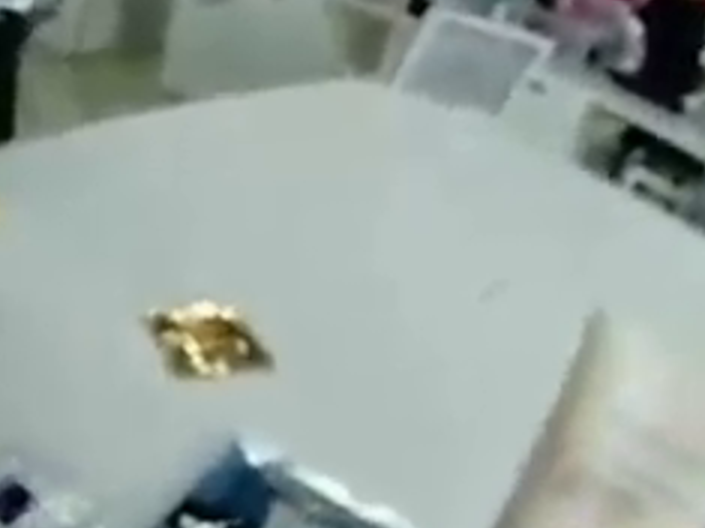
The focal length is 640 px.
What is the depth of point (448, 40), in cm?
164.7
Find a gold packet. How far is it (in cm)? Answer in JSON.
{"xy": [205, 340], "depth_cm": 39.2}
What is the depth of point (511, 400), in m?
0.41
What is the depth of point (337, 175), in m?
0.67
